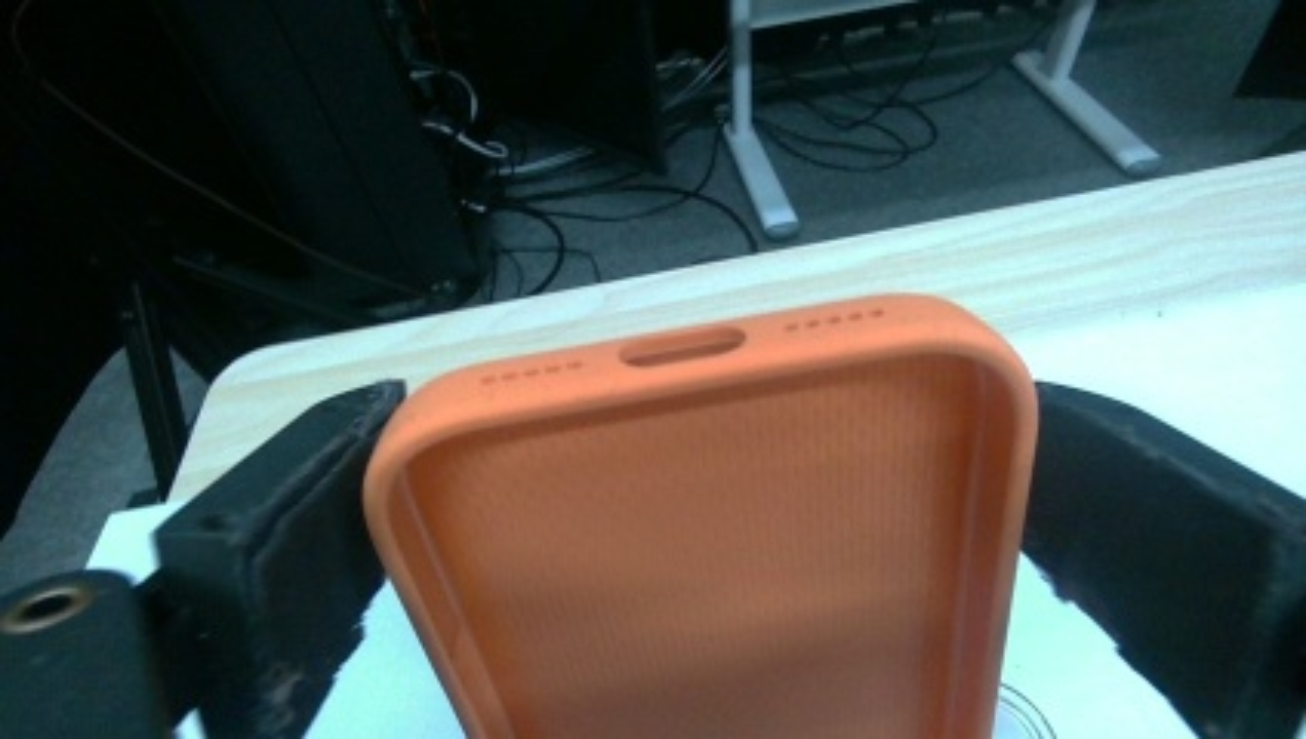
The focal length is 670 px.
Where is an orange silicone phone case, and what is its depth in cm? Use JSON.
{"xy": [694, 515], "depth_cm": 7.6}
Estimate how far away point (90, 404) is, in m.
1.21
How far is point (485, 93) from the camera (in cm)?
143.1
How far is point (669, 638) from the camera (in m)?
0.09
